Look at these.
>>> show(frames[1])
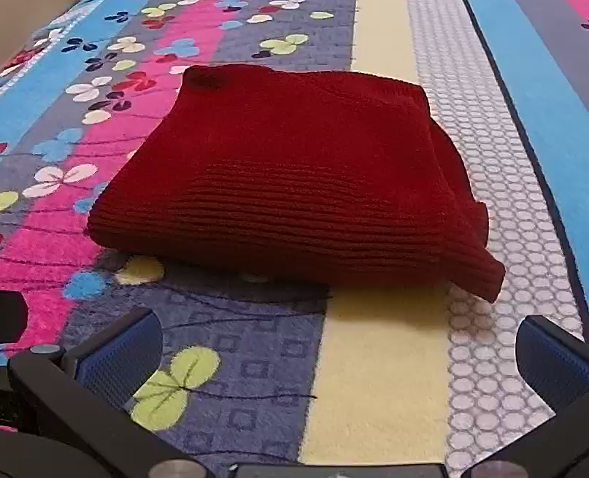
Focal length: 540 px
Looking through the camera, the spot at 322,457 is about 0.338 m away.
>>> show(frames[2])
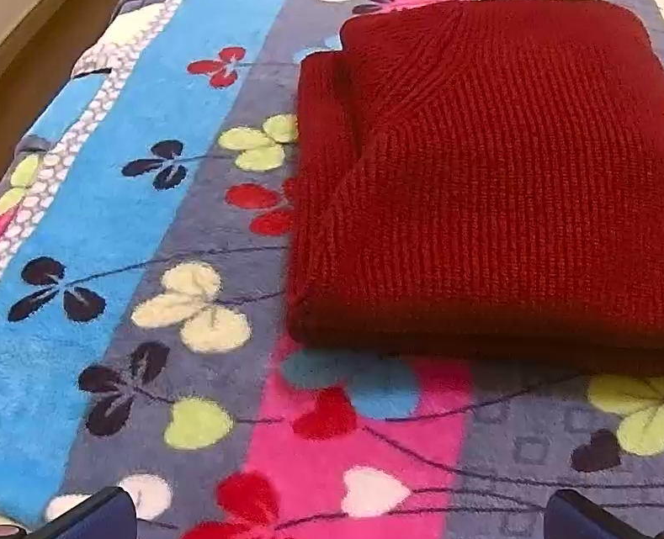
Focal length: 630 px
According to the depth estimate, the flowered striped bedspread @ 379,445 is 0.328 m from the camera.
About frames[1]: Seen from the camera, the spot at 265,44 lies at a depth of 0.810 m.
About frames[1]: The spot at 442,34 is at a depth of 0.802 m.
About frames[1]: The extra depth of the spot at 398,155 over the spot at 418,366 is 0.069 m.
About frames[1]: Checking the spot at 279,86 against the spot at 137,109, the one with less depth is the spot at 279,86.
